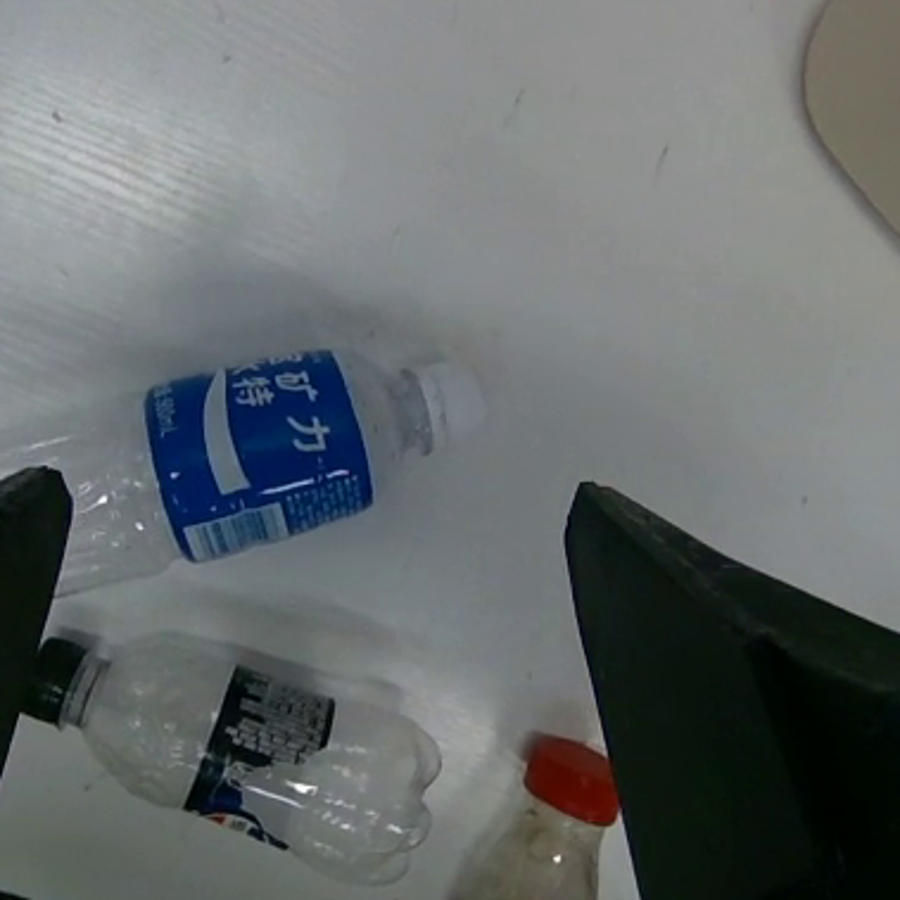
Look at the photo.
The blue-labelled bottle @ column 226, row 461 would fall on which page of a book spread, right or left, if the image is printed mirrored?

right

Compared with the right side of the image, does the left side show less or more of the blue-labelled bottle @ column 226, row 461?

more

